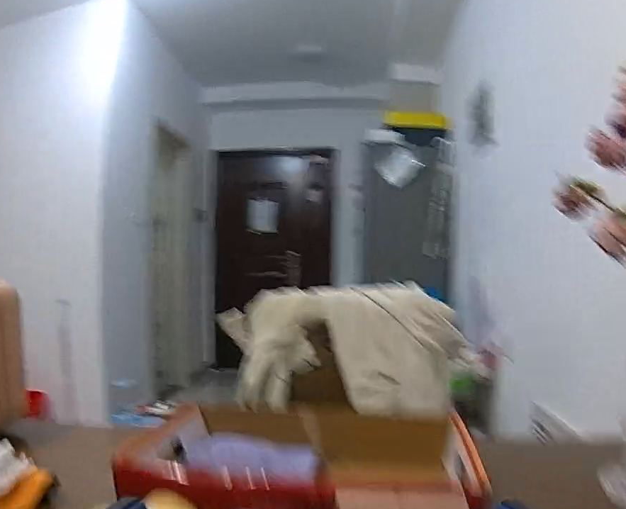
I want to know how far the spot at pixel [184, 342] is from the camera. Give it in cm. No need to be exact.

roughly 434 cm

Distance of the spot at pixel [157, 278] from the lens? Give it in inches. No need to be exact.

roughly 158 in

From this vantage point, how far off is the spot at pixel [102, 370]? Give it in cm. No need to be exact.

roughly 279 cm

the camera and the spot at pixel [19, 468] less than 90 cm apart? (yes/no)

yes

